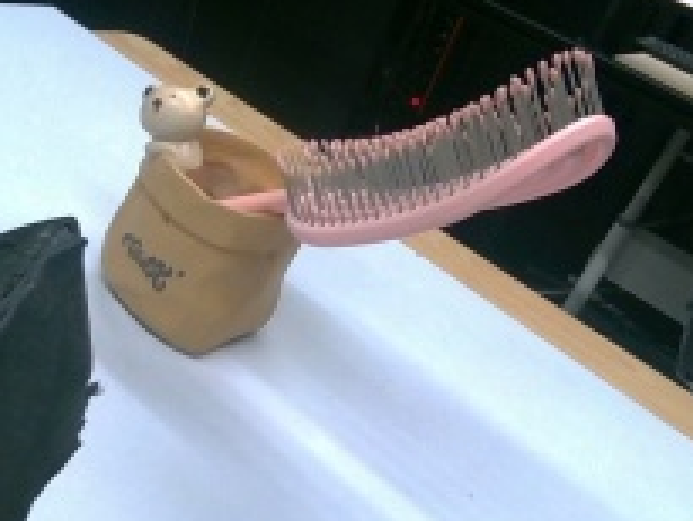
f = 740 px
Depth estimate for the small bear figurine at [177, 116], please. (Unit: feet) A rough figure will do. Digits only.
1
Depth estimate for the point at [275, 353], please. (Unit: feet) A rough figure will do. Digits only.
1
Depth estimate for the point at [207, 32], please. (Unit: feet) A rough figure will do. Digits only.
5
